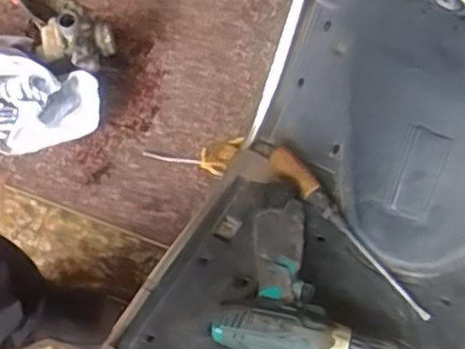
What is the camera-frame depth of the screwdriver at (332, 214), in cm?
76.7
